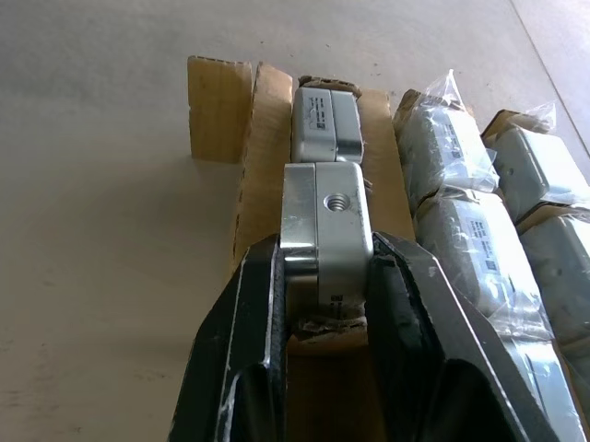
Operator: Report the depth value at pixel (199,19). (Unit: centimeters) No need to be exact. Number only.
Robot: 24
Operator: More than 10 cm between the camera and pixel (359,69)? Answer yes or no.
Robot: yes
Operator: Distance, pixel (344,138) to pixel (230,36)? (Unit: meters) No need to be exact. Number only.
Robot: 0.15
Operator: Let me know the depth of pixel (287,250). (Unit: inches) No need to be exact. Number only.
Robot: 3
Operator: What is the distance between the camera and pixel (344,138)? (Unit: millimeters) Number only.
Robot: 129
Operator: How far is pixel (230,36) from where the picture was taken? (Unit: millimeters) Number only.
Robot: 236
